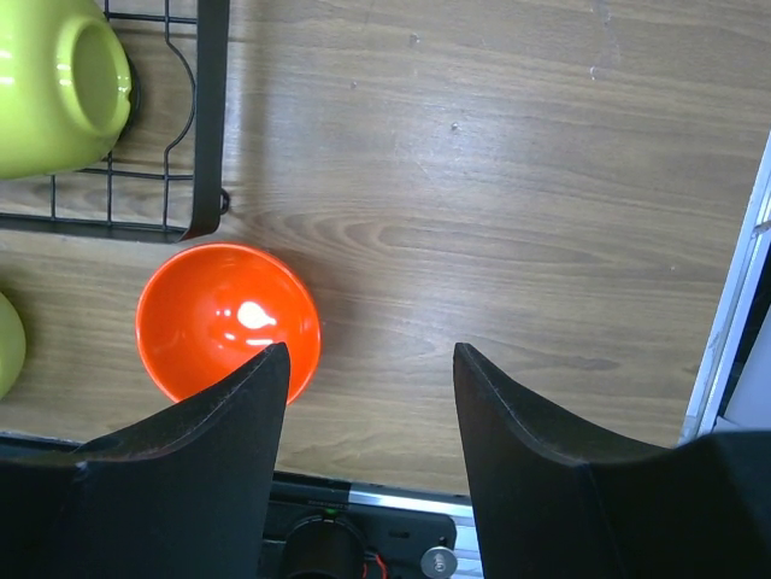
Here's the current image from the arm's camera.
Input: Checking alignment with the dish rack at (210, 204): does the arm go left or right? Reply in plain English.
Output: Left!
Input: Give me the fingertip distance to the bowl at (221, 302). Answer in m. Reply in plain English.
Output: 0.195 m in a straight line.
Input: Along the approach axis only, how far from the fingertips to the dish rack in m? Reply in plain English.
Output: Approximately 0.139 m.
